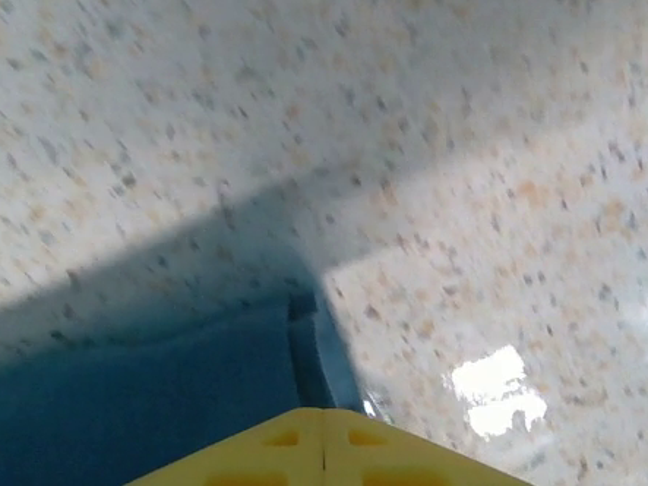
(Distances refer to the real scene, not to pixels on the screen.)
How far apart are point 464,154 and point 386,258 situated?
3.0 cm

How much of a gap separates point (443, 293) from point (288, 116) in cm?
5.6

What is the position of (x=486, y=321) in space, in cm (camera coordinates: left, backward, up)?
(-4.0, -14.1, -1.9)

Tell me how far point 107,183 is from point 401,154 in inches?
2.65

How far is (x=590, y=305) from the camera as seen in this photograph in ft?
0.460

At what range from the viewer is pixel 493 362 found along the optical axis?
144 millimetres

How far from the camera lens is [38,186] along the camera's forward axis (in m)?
0.130

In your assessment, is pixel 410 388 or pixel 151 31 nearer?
pixel 151 31

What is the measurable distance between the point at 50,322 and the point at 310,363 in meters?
0.065

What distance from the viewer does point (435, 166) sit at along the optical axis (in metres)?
0.131

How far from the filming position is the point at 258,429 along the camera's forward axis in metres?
0.082

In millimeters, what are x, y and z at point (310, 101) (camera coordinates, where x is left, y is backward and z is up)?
(3, -126, 31)

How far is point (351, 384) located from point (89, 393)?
0.062 meters

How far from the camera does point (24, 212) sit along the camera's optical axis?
0.430ft

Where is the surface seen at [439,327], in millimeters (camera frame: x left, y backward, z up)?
(-28, -141, -20)

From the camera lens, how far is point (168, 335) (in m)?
0.140

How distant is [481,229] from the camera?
0.135m

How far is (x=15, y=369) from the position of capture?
0.463ft

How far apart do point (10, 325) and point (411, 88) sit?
111 millimetres
